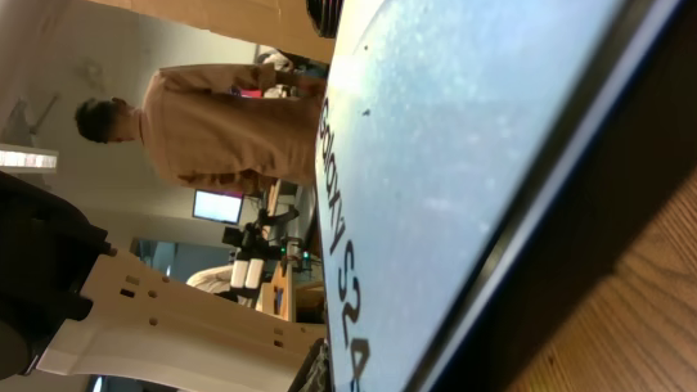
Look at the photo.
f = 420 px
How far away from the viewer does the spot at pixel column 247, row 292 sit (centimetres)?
~192.6 cm
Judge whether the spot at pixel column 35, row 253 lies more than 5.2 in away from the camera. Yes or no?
yes
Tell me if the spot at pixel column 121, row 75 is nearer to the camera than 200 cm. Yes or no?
no
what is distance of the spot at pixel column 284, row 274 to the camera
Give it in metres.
~1.790 m
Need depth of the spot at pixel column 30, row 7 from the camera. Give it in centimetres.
~14.8 cm
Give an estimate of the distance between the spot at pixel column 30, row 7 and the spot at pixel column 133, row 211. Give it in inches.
~159.1 in
